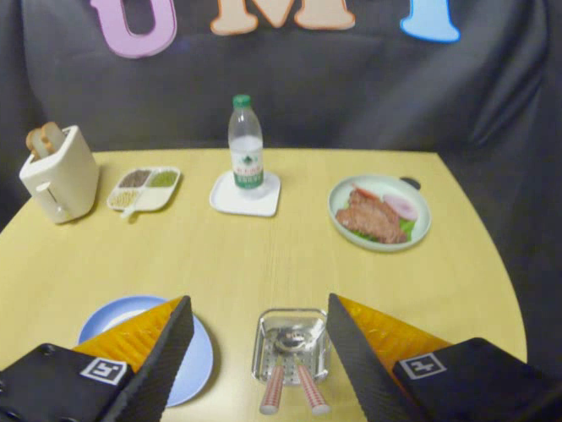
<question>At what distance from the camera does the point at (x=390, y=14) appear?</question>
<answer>0.458 meters</answer>
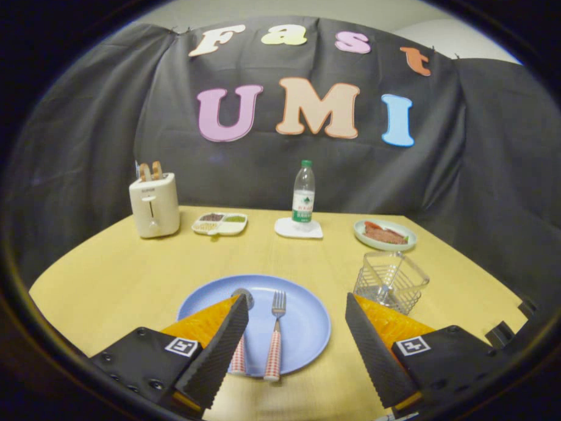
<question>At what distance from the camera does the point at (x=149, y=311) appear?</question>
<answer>0.235 meters</answer>
